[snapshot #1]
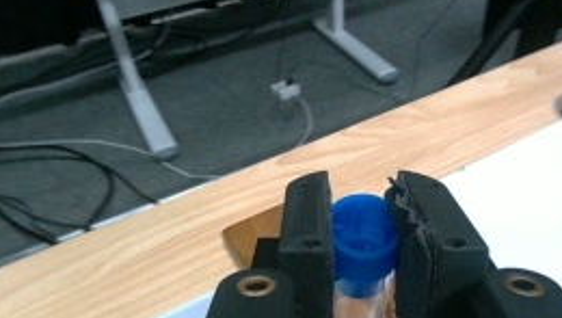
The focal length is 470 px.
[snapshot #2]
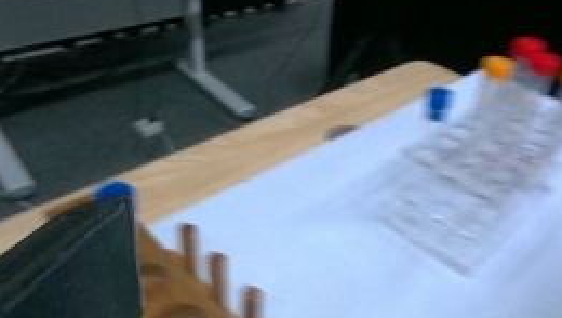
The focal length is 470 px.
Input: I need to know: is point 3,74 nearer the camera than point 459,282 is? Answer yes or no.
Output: no
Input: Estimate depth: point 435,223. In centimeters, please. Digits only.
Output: 38
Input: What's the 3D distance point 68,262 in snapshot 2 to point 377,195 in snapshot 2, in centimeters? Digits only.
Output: 36
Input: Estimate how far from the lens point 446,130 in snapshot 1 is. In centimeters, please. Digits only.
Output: 35
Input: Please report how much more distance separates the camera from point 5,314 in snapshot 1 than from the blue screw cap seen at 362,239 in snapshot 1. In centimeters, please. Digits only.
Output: 17
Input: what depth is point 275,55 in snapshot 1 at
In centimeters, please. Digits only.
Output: 173
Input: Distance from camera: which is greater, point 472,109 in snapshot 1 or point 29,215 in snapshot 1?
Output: point 29,215 in snapshot 1
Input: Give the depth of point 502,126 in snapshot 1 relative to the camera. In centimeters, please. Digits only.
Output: 35
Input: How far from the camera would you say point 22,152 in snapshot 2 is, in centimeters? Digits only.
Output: 149
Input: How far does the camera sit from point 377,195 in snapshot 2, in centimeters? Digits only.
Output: 41
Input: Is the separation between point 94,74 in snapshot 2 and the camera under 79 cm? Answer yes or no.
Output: no
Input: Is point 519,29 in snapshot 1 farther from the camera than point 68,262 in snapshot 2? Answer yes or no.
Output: yes
